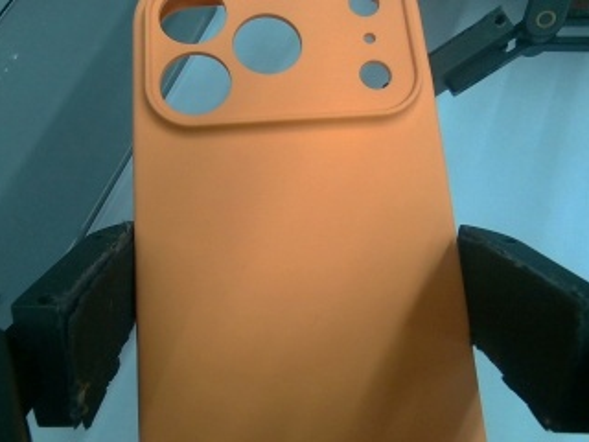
true distance the spot at pixel (x=0, y=242) to the spot at pixel (x=227, y=188):
14 cm
true distance the spot at pixel (x=505, y=164) to the case @ (x=295, y=267):
16 cm
true distance the spot at pixel (x=398, y=175) to the spot at pixel (x=81, y=32):
19 cm
true distance the spot at pixel (x=433, y=290) to the spot at pixel (x=475, y=177):
13 cm
the spot at pixel (x=81, y=32) z distance from camera:
19 cm
which farther the case @ (x=295, y=267) or the spot at pixel (x=0, y=242):
The spot at pixel (x=0, y=242)
the spot at pixel (x=398, y=175) camera depth:
9 cm
